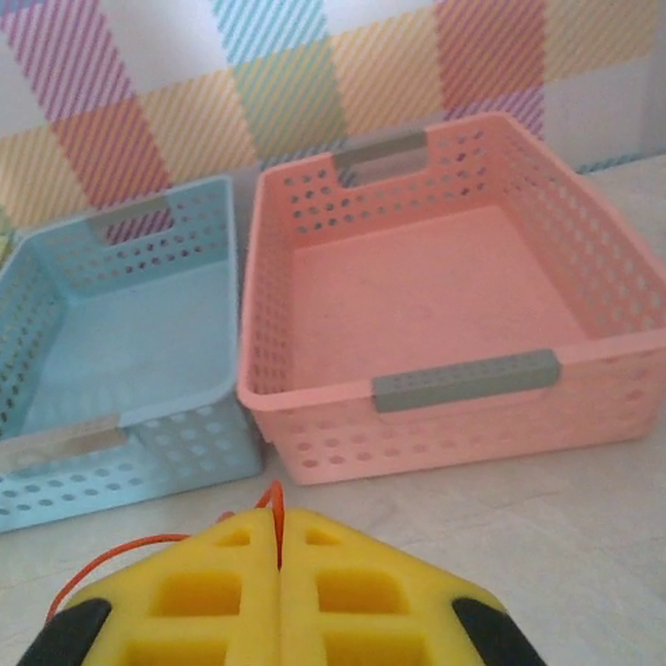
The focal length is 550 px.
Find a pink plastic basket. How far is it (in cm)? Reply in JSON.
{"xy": [458, 311], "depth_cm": 39.0}
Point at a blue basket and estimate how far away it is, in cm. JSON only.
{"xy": [81, 398], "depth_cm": 43.3}
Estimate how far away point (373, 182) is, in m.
0.48
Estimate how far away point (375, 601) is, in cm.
7.2
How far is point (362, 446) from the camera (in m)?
0.28
